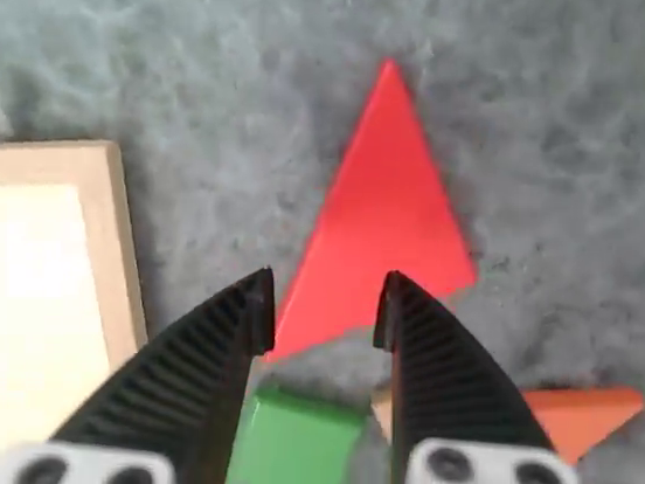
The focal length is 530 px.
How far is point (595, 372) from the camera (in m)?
0.165
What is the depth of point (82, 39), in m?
0.141
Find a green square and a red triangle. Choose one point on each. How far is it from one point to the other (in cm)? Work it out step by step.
Green square: pixel (296, 431), depth ~ 16.6 cm
Red triangle: pixel (382, 216), depth ~ 15.2 cm
Offset in the image plane ~ 7.2 cm
Depth offset = 16.6 - 15.2 = 1.4 cm
Straight-line distance = sqrt(offset in the image plane**2 + depth offset**2) = sqrt(7.2**2 + 1.4**2) = 7.3 cm
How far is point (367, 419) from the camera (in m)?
0.173
